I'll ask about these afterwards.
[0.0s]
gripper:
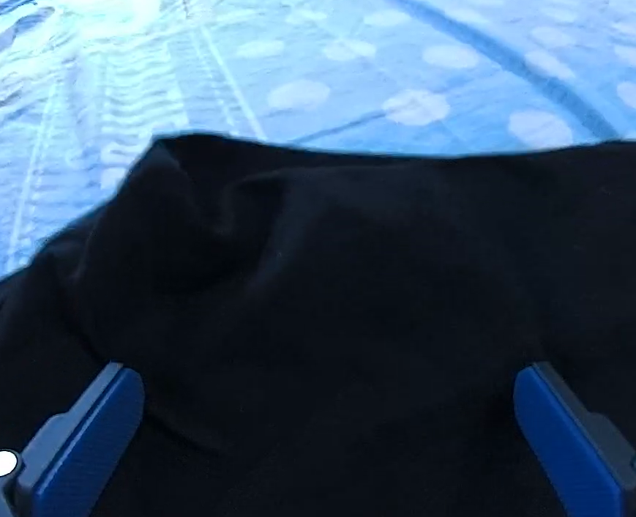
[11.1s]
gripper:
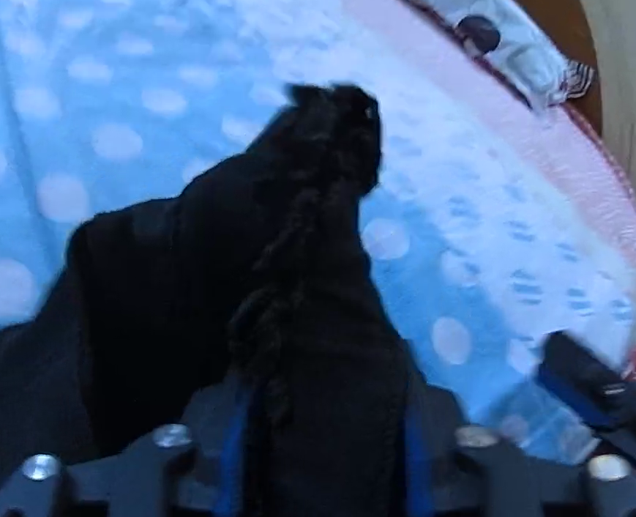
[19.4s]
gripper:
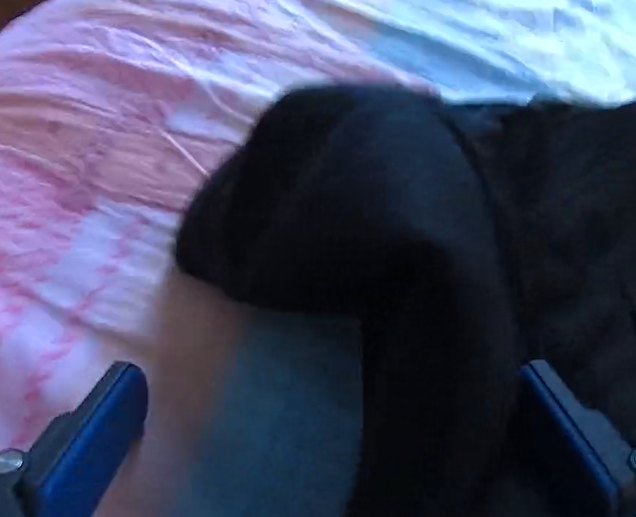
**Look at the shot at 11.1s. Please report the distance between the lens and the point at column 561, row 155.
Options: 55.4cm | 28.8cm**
55.4cm

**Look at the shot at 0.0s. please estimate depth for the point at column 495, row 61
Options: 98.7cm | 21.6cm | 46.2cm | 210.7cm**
21.6cm

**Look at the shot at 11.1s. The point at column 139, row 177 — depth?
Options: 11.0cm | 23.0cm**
23.0cm

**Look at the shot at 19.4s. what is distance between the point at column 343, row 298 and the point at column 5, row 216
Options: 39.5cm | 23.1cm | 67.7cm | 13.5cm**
13.5cm

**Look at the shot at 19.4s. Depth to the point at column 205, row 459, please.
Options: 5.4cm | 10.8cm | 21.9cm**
10.8cm

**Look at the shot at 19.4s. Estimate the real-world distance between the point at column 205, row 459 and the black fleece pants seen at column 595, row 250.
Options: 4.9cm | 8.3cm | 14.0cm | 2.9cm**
14.0cm

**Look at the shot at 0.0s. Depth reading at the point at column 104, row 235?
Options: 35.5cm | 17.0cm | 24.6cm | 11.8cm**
11.8cm

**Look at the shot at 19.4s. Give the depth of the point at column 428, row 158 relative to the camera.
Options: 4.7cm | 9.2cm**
9.2cm

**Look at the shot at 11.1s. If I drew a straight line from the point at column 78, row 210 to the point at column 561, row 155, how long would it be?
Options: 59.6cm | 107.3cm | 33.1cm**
59.6cm

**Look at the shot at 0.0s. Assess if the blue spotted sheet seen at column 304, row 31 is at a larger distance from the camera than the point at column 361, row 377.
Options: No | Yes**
Yes

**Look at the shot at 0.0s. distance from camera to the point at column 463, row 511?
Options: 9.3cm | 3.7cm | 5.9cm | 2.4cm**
9.3cm

